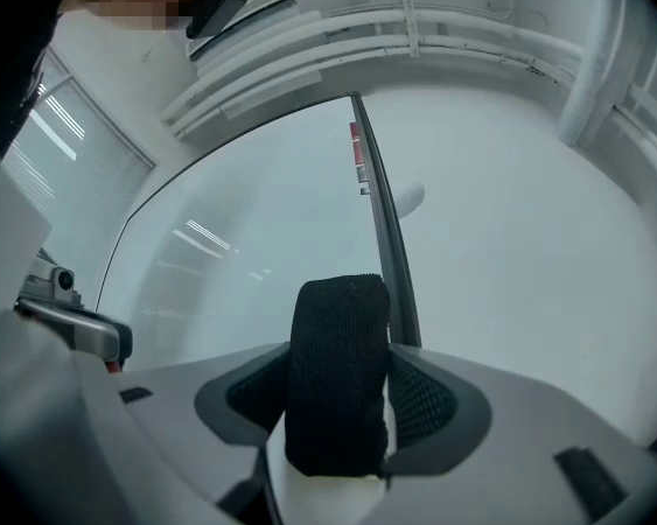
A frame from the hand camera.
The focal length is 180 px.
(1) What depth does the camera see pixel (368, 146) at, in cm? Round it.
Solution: 20
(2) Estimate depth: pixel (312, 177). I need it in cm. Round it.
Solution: 21
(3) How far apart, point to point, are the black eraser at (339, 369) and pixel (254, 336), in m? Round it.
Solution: 0.10
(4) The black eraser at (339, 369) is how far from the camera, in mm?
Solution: 89
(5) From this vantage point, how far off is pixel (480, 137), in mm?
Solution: 526
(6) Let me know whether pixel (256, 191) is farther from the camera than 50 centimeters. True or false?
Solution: false
